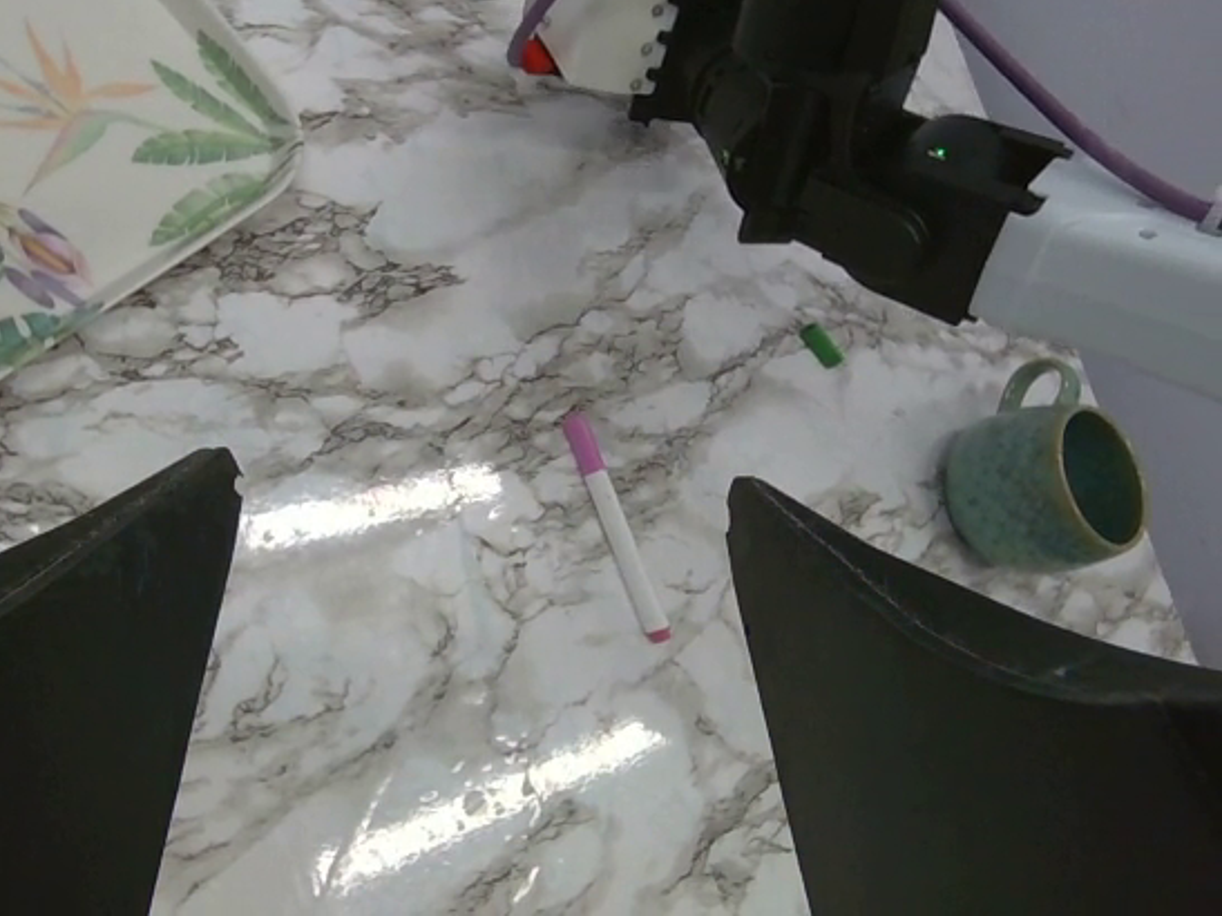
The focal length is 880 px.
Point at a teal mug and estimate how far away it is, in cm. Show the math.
Pixel: (1042, 479)
Opposite edges: (966, 540), (1116, 427)
Size in pixels = √((1116 − 966)² + (540 − 427)²) = 188 px
Physical size ≈ 12.0 cm
Depth = focal length × physical size ÷ size in pixels = 880 × 12.0 ÷ 188 = 56.2 cm
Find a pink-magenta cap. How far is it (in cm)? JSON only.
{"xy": [577, 425], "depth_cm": 46.1}
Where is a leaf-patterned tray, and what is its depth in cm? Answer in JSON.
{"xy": [94, 123], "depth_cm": 38.3}
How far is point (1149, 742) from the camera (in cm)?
5.0
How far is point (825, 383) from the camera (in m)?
0.566
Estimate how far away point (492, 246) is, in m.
0.472
